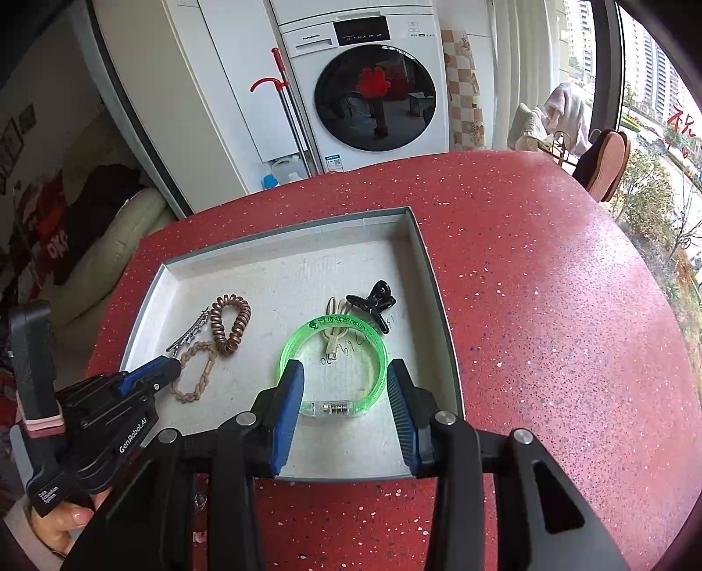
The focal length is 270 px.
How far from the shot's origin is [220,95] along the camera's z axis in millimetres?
708

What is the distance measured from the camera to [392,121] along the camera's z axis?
36.92 inches

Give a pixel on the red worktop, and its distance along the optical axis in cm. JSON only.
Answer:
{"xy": [548, 307], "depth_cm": 17.9}

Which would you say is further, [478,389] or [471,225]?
[471,225]

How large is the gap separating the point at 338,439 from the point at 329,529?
0.213 feet

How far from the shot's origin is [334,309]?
0.22m

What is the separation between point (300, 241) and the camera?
25.8cm

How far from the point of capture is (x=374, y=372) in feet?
0.59

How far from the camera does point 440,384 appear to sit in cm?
16.0

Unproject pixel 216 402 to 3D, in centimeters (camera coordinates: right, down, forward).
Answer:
(-10.4, 8.3, 19.1)

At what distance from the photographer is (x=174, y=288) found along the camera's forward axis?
289 mm

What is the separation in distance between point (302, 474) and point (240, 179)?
955 millimetres

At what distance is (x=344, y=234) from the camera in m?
0.25

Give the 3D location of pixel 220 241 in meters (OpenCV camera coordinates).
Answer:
(-0.164, -0.077, 0.328)

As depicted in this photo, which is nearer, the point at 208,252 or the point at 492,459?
the point at 492,459

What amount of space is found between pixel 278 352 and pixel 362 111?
1.07 meters

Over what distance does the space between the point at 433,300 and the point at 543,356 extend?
10.0 centimetres

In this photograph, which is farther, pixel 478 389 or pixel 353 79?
pixel 353 79

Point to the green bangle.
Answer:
[379, 351]
